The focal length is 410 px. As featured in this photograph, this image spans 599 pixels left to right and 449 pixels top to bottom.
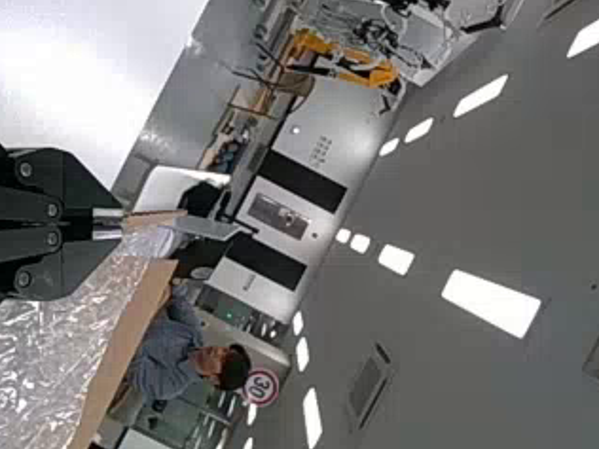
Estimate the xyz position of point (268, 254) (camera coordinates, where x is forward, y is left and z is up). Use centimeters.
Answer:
(884.9, 68.3, -65.4)

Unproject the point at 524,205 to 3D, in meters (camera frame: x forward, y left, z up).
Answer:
(3.273, -1.768, 0.150)

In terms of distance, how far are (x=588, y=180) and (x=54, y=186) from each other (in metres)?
3.223

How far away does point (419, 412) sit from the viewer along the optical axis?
3.178 metres

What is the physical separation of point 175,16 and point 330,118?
8.448 metres

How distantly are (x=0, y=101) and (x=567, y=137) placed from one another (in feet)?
12.197

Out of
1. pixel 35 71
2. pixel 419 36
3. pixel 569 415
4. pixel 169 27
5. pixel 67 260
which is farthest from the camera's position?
pixel 419 36

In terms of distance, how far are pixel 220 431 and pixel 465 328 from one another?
7369mm

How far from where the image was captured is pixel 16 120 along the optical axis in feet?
1.103

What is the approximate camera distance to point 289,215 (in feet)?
28.619

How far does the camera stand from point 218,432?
8761 mm

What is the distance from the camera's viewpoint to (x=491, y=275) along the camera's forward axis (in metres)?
3.199

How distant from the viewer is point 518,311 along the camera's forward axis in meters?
2.683

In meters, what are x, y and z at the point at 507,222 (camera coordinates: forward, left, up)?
(3.384, -1.689, 0.016)

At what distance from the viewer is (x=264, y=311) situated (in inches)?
354.78

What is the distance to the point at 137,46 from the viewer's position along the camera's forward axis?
1.517 ft

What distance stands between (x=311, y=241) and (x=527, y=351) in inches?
258.48

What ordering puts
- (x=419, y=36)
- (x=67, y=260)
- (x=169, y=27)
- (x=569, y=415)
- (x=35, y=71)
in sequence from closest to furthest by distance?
(x=67, y=260) < (x=35, y=71) < (x=169, y=27) < (x=569, y=415) < (x=419, y=36)

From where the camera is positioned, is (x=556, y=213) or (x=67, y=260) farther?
(x=556, y=213)

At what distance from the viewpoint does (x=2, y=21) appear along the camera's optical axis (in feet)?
0.976

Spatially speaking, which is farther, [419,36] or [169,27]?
[419,36]

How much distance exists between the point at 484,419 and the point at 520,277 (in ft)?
3.226

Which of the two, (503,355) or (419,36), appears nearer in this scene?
(503,355)
